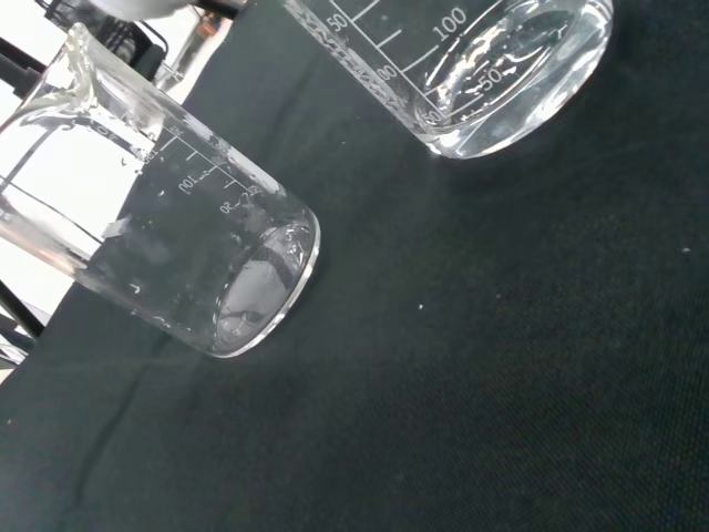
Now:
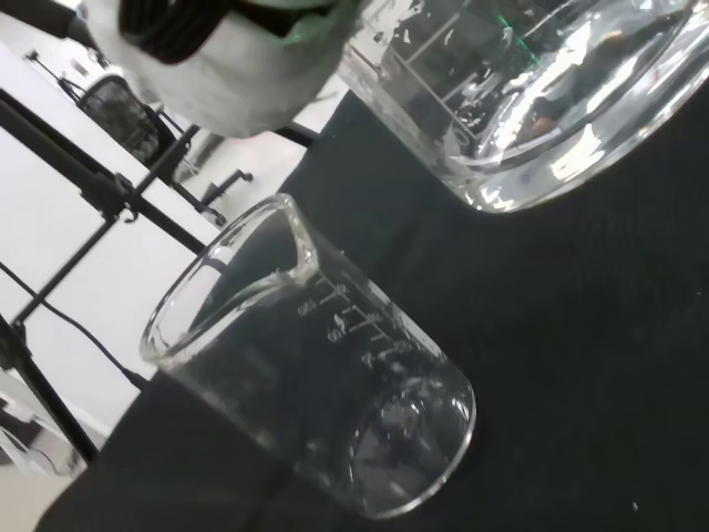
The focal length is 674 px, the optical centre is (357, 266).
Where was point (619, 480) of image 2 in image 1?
[416, 287]
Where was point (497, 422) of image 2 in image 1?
[335, 254]
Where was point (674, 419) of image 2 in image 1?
[469, 223]
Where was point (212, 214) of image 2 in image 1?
hidden
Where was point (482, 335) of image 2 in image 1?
[339, 175]
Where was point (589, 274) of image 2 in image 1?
hidden
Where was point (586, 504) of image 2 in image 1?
[387, 314]
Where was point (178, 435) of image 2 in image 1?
[97, 313]
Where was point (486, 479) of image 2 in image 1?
[317, 306]
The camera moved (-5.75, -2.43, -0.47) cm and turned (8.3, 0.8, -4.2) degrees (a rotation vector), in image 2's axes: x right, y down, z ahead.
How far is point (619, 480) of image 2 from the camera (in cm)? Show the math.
Same point in image 1: (416, 287)
Lens distortion: small
Without the rotation = (416, 287) rotated by (-8.3, -0.8, 4.2) degrees = (402, 390)
Shift in x = 402 − 619 = -217 px
Pixels from centre = 402 − 357 = 45 px
Depth = (focal length × move right − pixels from centre × move ahead) / shift = (674 × (-5.75) − 45 × (-0.47)) / (-217) = (-3875.5 − (-21.15)) / (-217) = -3854.35 / (-217) = 17.8 cm
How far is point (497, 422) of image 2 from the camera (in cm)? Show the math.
Same point in image 1: (335, 254)
Lens distortion: small
Without the rotation = (335, 254) rotated by (-8.3, -0.8, 4.2) degrees = (323, 350)
Shift in x = 323 − 497 = -174 px
Pixels from centre = 323 − 357 = -34 px
Depth = (focal length × move right − pixels from centre × move ahead) / shift = (674 × (-5.75) − (-34) × (-0.47)) / (-174) = (-3875.5 − 15.98) / (-174) = -3891.48 / (-174) = 22.4 cm
